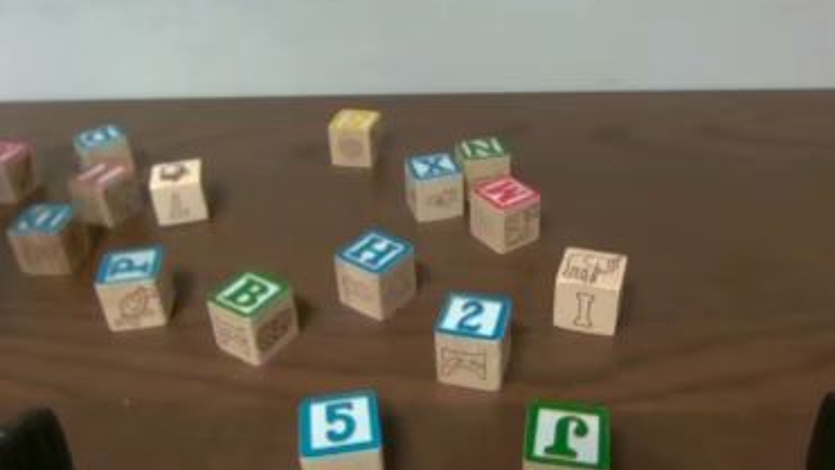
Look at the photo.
Suppose an object were set at the exact midpoint of the blue-lettered block at column 133, row 275 and the cube at column 374, row 266. Would it show up left of the blue-lettered block at column 133, row 275 in the image?
No
Cutting the print down the middle and keeping only the left piece, would you still have most of the blue-lettered block at column 133, row 275?
Yes
